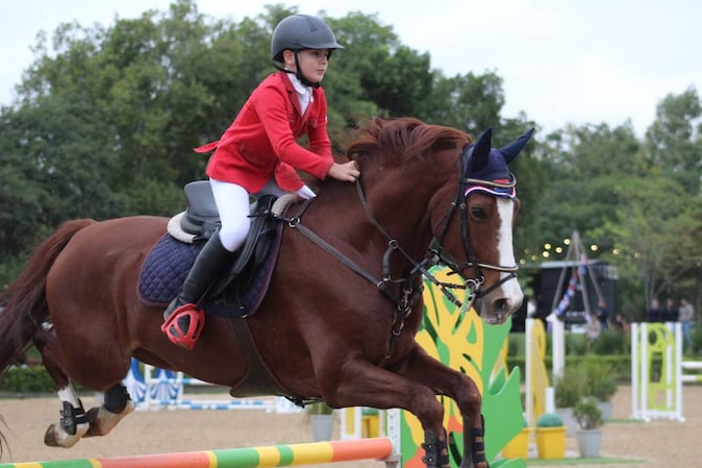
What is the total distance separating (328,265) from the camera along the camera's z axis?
5.43 metres

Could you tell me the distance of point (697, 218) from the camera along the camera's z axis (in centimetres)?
4946

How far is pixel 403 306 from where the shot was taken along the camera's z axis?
538cm

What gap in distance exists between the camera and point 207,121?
32.8m

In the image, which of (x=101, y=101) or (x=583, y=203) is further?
(x=583, y=203)

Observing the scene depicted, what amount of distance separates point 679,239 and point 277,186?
43.3m

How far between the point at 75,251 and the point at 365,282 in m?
2.06

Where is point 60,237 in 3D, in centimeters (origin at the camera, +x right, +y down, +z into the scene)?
(-180, 2, 676)

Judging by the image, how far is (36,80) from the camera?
3395cm

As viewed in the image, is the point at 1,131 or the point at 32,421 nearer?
the point at 32,421

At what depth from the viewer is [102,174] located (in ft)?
93.6

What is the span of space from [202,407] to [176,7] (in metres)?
17.0

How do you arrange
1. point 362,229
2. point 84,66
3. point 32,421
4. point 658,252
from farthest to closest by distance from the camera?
point 658,252
point 84,66
point 32,421
point 362,229

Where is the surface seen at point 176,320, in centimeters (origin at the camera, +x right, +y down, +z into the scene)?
(-90, 45, 561)

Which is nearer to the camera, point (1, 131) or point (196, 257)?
point (196, 257)

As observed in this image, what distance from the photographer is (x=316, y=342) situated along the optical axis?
5315mm

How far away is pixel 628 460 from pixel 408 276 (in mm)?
9009

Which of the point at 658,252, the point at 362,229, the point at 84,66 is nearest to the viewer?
the point at 362,229

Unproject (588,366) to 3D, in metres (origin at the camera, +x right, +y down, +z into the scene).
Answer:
(3.61, 2.01, 16.45)

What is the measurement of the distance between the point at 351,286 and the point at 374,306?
16cm

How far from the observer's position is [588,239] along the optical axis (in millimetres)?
58270

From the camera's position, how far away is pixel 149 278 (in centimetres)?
599

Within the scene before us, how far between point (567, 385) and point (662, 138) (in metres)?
61.4
